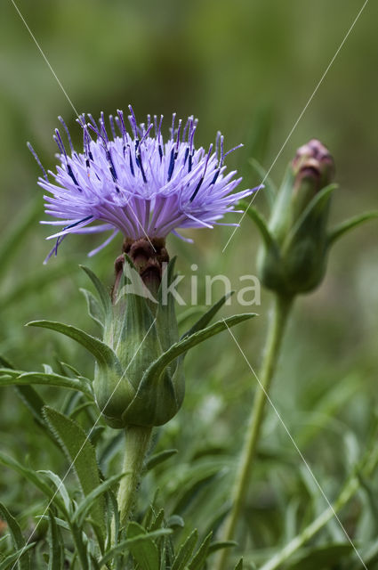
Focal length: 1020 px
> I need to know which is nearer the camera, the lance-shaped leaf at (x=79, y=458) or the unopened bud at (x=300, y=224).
the lance-shaped leaf
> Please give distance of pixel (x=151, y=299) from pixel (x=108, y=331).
approximately 0.4 inches
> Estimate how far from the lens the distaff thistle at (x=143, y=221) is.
approximately 7.2 inches
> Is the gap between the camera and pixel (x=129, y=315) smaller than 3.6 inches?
no
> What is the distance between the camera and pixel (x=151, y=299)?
approximately 7.0 inches
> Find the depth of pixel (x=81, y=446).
approximately 6.7 inches
